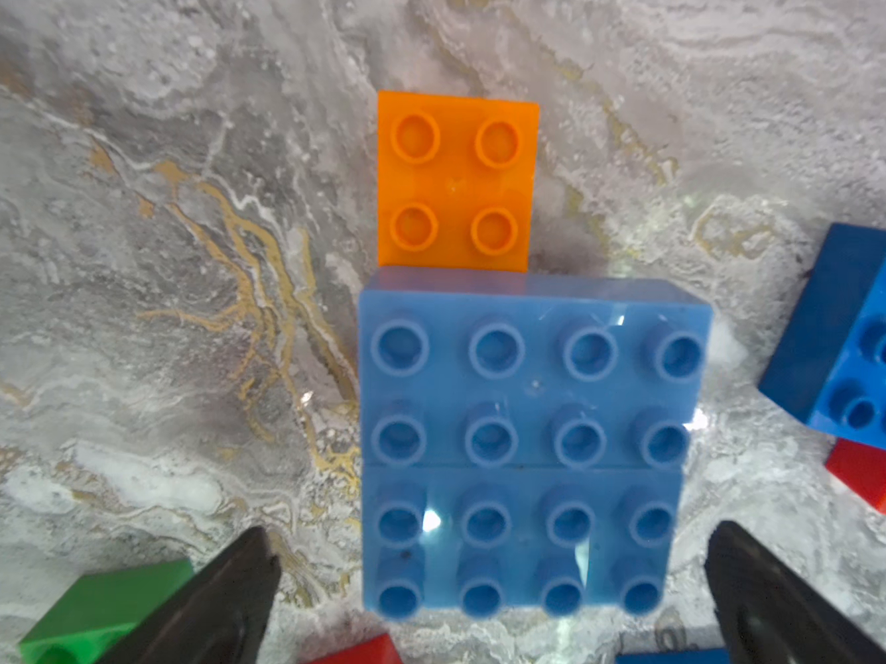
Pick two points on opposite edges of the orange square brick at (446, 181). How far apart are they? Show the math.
Physical span ≈ 3.1 cm
Edges: (378, 178), (533, 185)
Span in pixels = sqrt((533 - 378)^2 + (185 - 178)^2) = 155 px
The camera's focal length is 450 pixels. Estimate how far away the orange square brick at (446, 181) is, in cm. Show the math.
Depth = focal length * physical span / span in pixels = 450 * 3.1 / 155 = 9.0 cm
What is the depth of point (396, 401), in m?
0.079
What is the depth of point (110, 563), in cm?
12.7
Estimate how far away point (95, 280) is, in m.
0.109
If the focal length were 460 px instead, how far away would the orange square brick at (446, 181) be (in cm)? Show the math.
Depth = focal length * physical span / span in pixels = 460 * 3.1 / 155 = 9.2 cm
